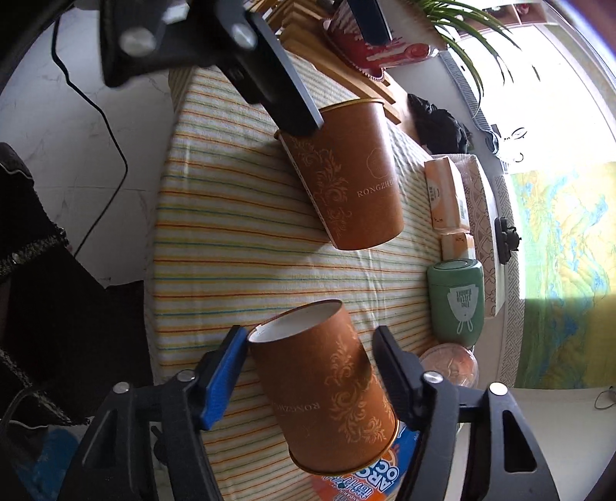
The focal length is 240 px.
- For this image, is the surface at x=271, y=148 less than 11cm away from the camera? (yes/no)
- No
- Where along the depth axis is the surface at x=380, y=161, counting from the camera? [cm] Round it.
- Around 12cm.
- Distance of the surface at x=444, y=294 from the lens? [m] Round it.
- It's roughly 0.24m from the lens.
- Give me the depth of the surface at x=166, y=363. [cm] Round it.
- It's about 10cm away.
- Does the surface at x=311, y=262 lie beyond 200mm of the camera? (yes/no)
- No
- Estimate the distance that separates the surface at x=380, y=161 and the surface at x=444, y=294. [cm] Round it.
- Best guess: 20cm.
